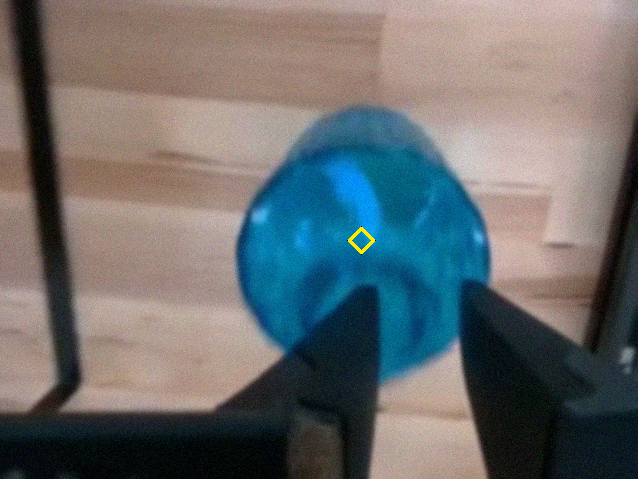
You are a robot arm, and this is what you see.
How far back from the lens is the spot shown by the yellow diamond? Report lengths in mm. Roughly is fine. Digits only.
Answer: 108
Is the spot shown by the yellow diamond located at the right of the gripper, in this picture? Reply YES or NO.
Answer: NO
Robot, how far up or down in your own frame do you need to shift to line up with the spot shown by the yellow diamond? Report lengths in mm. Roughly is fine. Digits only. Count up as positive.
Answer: 13
